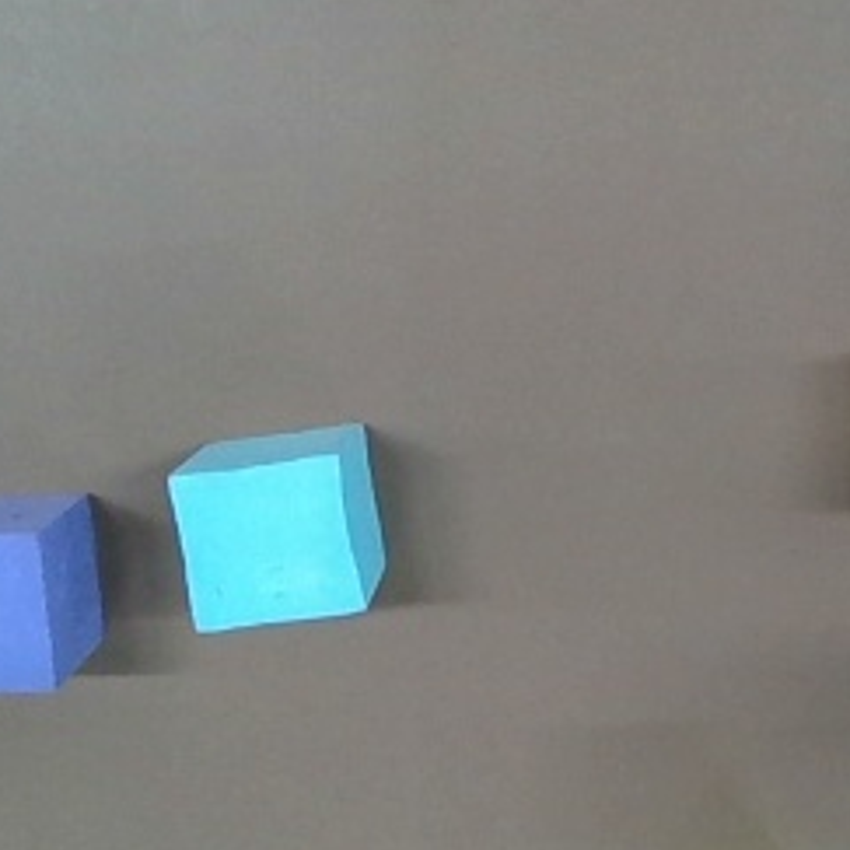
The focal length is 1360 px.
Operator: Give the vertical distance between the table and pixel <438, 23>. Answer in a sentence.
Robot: Its height is 0 mm.
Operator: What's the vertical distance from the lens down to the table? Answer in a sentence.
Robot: It's 527 mm up.
